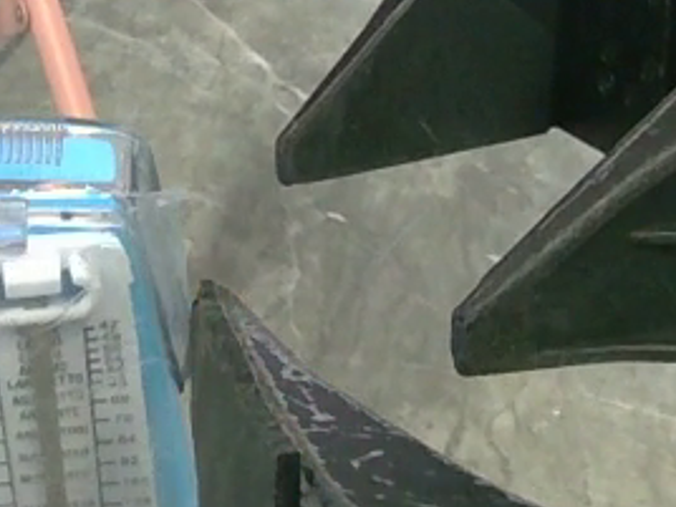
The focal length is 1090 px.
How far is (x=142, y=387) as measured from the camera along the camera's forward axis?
0.136 meters

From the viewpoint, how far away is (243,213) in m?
0.481

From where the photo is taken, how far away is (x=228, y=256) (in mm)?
459

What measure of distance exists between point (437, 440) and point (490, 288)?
205 millimetres

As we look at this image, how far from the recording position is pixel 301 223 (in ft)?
1.569

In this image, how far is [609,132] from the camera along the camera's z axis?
0.287 meters

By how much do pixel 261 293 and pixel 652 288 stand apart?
25.0cm

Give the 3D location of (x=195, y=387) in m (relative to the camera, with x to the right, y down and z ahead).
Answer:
(-0.017, 0.016, 0.133)

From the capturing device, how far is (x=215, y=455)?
114 mm

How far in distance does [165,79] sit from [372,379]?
215mm

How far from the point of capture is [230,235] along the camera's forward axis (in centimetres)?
46.8

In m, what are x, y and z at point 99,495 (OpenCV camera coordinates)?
(-0.030, 0.030, 0.135)

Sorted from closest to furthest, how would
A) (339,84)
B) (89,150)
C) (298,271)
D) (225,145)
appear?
(89,150) < (339,84) < (298,271) < (225,145)

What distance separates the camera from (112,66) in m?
0.558

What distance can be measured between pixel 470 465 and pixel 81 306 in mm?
280

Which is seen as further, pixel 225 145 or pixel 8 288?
pixel 225 145

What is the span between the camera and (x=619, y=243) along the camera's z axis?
0.202 meters

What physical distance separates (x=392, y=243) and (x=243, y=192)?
0.069 m

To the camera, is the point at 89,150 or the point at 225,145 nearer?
the point at 89,150

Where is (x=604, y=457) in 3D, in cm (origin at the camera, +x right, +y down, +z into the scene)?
(8.5, 6.7, 40.2)

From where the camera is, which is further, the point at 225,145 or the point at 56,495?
the point at 225,145

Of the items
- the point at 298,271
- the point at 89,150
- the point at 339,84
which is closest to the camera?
the point at 89,150

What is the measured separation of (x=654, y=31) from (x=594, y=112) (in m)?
0.030
